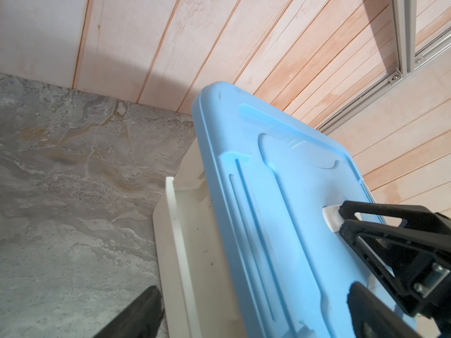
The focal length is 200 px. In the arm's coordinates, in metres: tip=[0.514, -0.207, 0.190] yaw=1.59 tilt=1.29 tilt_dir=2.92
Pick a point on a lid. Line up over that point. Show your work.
Lid: pixel (280, 171)
Spot straight below the gripper: (252, 295)
Error right in the image ~ 0.025 m
Error up in the image ~ 0.089 m
Image right, in the arm's axes = (cos(yaw), sin(yaw)) = (cos(1.59), sin(1.59)) = (-0.019, 1.000)
Image up, in the arm's axes = (-sin(yaw), cos(yaw)) = (-1.000, -0.019)
Move = error right * image right + error up * image up = 0.025 * (-0.019, 1.000) + 0.089 * (-1.000, -0.019) = (-0.089, 0.023) m
New position = tip + move = (0.514, -0.207) + (-0.089, 0.023) = (0.425, -0.184) m
Distance to move = sqrt((-0.089)**2 + 0.023**2) = 0.092 m
Lined up already (within 0.02 m)? 0.092 >= 0.02, so no
